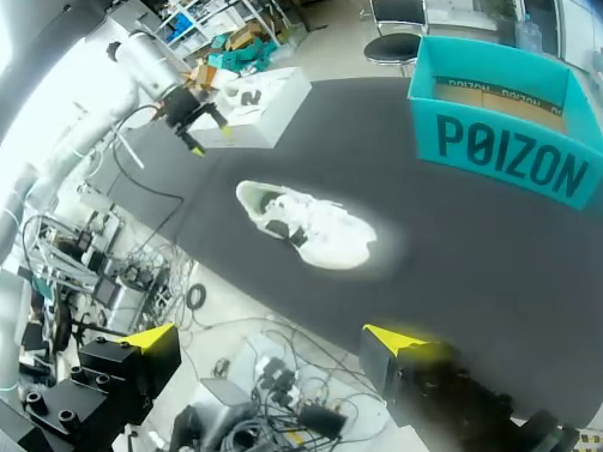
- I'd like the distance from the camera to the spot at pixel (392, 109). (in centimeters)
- 57.4cm
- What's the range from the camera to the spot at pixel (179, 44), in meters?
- 3.553m
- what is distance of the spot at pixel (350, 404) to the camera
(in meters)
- 0.847m
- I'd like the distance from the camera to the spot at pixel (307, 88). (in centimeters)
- 75.5cm
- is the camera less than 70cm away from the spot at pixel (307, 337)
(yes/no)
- no
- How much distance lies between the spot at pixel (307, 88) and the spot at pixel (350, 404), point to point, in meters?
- 1.209m
